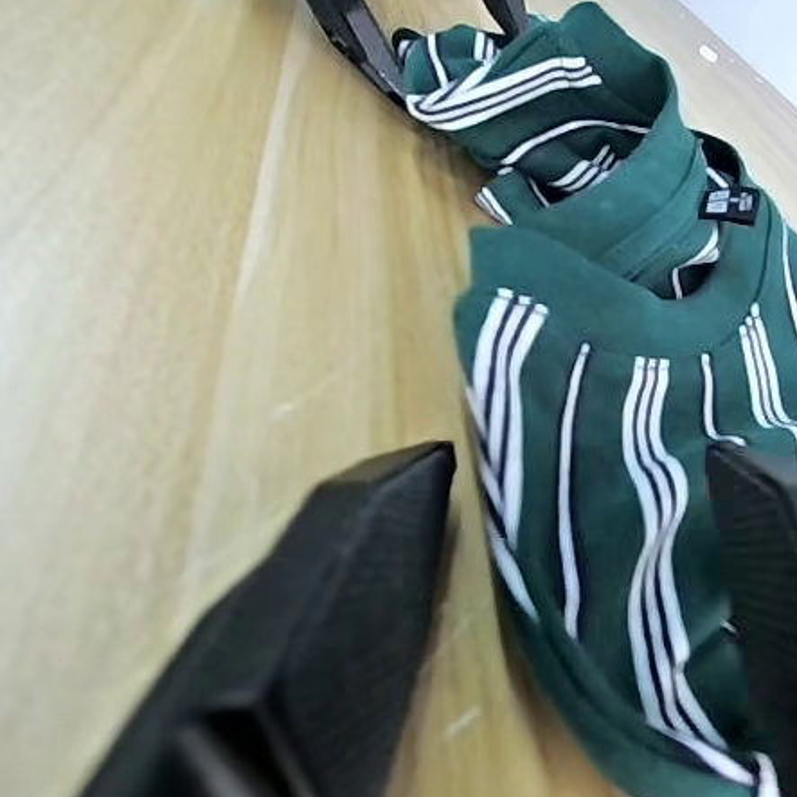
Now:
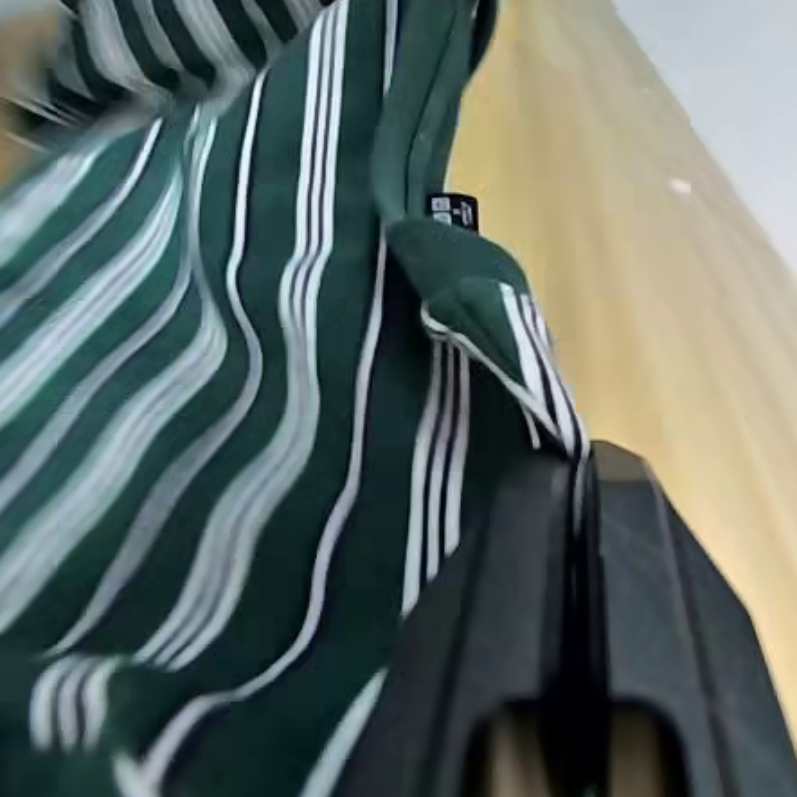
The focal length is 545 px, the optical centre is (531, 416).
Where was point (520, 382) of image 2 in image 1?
moved
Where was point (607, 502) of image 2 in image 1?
on the gripper
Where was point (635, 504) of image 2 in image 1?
on the gripper
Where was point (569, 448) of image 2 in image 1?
on the gripper
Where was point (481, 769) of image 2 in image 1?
on the gripper
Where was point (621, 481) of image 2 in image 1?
on the gripper
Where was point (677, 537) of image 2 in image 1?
on the gripper
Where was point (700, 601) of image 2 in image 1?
on the gripper
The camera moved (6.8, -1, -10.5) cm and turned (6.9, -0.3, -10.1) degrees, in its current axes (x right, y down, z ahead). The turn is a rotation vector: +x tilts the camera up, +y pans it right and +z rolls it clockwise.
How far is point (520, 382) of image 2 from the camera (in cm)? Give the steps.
Match in image 1: it moved, so can't triangulate
Estimated depth ≈ 9.8 cm
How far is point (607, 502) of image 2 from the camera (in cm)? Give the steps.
Match in image 1: it moves with the camera, so can't triangulate
Estimated depth ≈ 7.1 cm
